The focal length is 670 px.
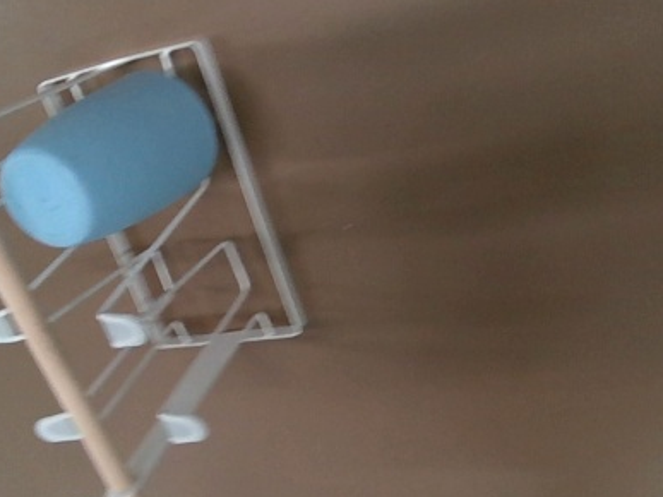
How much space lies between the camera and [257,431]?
0.589 metres

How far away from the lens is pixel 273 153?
45.4 cm

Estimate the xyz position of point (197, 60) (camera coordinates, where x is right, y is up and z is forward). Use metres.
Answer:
(-0.087, 0.122, 0.435)

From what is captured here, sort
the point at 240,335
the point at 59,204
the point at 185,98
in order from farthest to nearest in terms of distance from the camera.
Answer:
the point at 240,335, the point at 185,98, the point at 59,204

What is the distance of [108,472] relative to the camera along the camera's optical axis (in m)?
0.392

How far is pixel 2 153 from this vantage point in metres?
0.516

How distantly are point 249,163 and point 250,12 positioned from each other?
0.100 meters

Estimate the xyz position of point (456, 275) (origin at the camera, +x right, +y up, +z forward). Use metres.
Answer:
(0.087, -0.019, 0.460)

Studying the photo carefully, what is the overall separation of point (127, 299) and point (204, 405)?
0.395 feet

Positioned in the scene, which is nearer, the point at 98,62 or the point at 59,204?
the point at 59,204

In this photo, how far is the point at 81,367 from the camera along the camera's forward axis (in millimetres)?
611

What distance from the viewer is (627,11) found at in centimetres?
35.5

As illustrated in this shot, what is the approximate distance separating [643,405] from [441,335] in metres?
0.153

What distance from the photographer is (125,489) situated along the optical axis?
1.304 ft

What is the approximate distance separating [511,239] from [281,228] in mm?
161

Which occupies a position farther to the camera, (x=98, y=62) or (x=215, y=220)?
(x=215, y=220)

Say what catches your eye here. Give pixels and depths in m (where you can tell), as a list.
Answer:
- wooden dowel (19, 309): 0.341 m
- light-blue cup (115, 163): 0.341 m
- white wire rack (254, 189)

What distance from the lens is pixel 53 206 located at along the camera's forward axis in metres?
0.322
